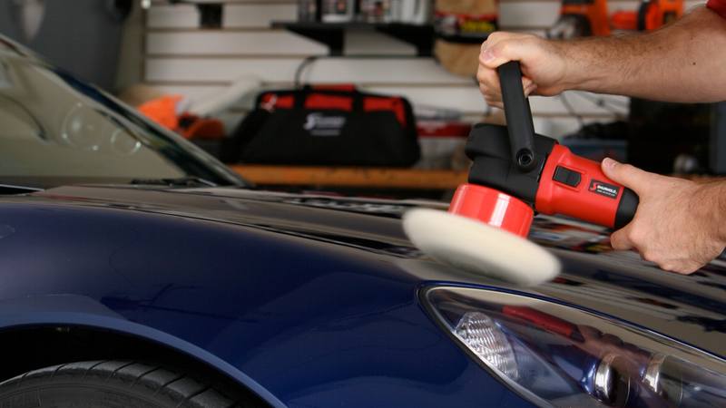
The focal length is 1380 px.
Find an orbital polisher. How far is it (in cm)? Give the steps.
Pixel: (516, 196)
Edges: (433, 256), (578, 156)
Size in the image = sqrt((578 - 433)^2 + (256 - 156)^2) = 176 px
True size: about 21.2 cm
Depth = focal length * true size / size in the image = 1380 * 21.2 / 176 = 166.2 cm
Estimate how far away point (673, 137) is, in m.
2.917
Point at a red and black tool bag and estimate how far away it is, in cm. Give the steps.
Pixel: (326, 129)
Edges: (233, 132), (415, 129)
Size in the image = sqrt((415 - 233)^2 + (132 - 129)^2) = 182 px
True size: about 40.6 cm
Depth = focal length * true size / size in the image = 1380 * 40.6 / 182 = 307.8 cm
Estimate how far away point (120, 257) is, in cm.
164.2
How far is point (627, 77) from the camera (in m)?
1.830
